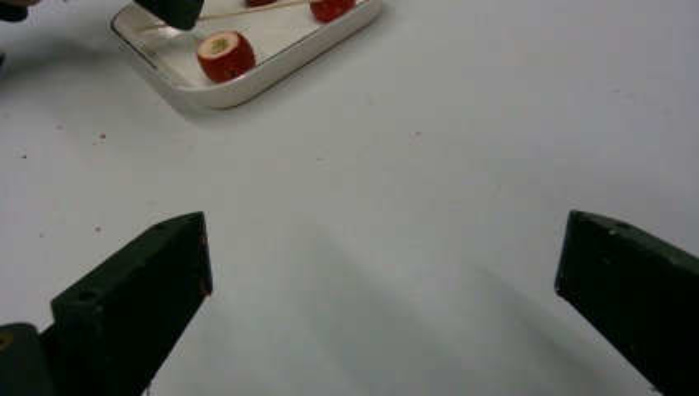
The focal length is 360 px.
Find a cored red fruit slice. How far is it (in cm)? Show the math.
Pixel: (225, 51)
Edge pixels: (201, 67), (250, 43)
Size in pixels = √((250 − 201)² + (67 − 43)²) = 55 px
Physical size ≈ 2.9 cm
Distance = focal length × physical size / size in pixels = 360 × 2.9 / 55 = 19.0 cm
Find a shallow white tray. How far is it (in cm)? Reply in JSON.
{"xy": [284, 33], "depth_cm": 22.8}
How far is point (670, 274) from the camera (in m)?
0.06
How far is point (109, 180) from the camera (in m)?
0.18
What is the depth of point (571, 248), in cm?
8.3
